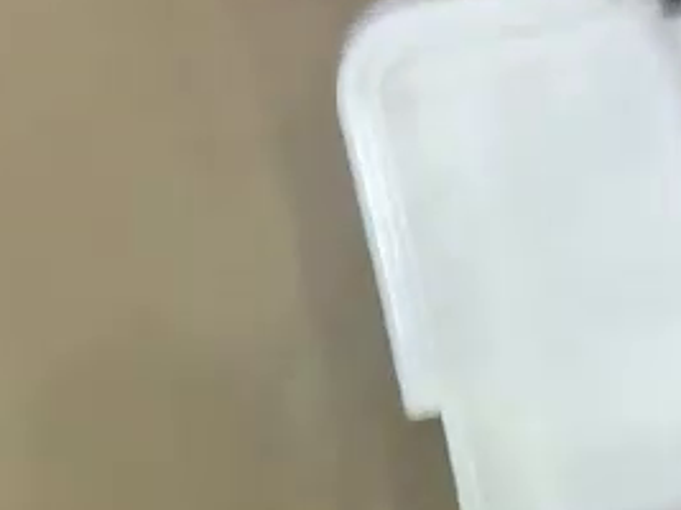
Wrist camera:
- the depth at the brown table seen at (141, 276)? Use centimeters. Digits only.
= 43.8
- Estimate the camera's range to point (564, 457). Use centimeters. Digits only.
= 40.4
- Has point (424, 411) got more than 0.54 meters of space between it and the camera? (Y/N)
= N
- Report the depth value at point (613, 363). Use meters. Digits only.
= 0.407
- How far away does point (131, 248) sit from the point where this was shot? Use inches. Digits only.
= 17.3
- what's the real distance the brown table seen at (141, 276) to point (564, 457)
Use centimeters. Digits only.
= 21.6
